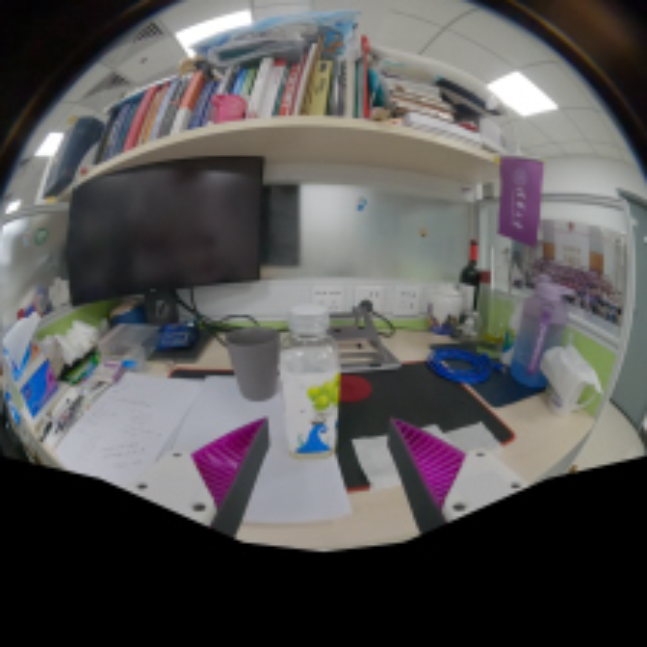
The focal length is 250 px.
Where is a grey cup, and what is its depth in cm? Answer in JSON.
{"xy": [255, 362], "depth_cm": 34.8}
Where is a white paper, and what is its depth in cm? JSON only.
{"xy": [298, 486], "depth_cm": 23.0}
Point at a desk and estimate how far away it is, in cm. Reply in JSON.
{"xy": [287, 530], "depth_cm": 17.8}
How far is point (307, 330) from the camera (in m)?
0.225
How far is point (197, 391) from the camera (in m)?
0.396
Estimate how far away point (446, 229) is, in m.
0.660
